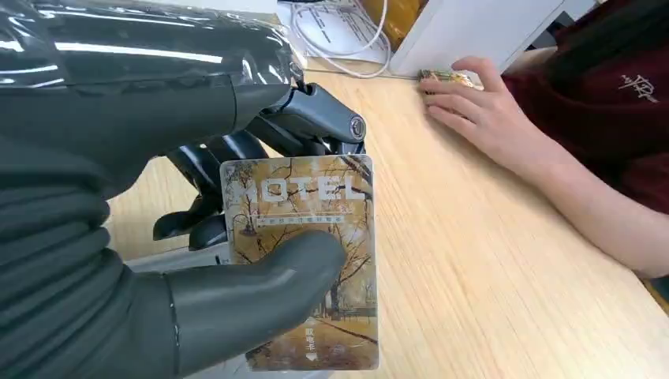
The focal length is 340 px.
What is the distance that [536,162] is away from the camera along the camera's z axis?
0.340 meters

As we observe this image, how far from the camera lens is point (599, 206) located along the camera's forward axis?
34.4 centimetres

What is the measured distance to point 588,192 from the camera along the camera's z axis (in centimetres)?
34.3
